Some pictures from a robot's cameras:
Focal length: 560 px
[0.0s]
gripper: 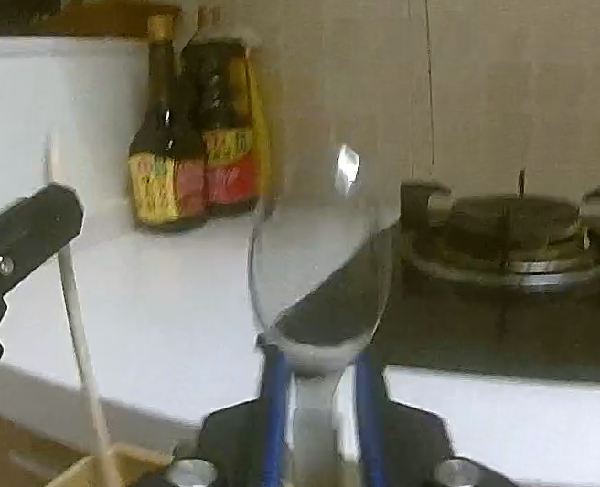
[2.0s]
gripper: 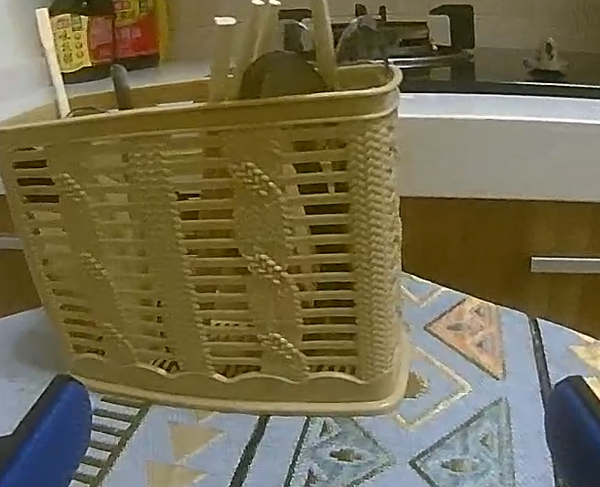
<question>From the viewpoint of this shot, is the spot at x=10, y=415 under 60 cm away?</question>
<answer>yes</answer>
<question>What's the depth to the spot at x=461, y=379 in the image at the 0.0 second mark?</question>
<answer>29.8 cm</answer>
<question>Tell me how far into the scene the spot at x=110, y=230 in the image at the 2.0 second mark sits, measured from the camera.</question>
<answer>23.5 cm</answer>
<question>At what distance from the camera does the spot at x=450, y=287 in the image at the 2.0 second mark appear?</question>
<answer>36.9 cm</answer>
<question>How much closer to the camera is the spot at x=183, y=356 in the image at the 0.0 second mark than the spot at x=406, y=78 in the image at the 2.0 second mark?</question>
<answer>7.5 cm</answer>
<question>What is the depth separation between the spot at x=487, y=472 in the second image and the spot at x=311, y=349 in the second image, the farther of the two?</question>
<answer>3.6 cm</answer>
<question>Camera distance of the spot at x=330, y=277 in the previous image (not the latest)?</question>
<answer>11.7 cm</answer>
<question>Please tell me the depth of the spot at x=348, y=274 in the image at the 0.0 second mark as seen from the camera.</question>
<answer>11.7 cm</answer>
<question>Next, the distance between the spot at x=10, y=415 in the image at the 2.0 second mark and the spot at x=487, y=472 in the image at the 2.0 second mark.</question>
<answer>24.0 cm</answer>
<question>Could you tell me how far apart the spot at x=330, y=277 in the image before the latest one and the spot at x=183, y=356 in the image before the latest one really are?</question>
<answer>26.2 cm</answer>
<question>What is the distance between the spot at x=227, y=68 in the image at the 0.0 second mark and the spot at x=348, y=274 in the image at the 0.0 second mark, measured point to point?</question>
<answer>68.5 cm</answer>
